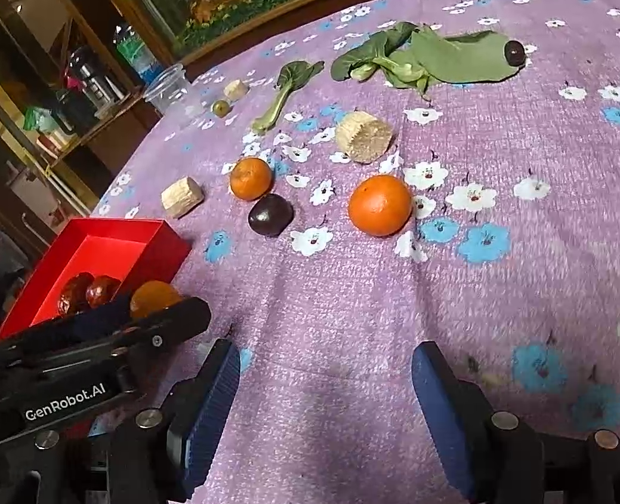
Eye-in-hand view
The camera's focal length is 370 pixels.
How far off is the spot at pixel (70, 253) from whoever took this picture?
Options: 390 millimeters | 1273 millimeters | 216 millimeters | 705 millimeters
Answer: 390 millimeters
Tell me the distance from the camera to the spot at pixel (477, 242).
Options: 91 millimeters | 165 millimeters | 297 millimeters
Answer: 165 millimeters
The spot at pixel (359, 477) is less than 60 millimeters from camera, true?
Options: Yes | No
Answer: No
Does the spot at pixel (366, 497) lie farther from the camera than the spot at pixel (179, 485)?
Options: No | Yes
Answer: Yes
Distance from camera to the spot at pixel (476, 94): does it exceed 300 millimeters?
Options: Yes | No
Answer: No
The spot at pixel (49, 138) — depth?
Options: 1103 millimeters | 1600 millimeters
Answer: 1600 millimeters
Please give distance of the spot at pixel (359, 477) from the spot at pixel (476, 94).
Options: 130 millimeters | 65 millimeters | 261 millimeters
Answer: 261 millimeters
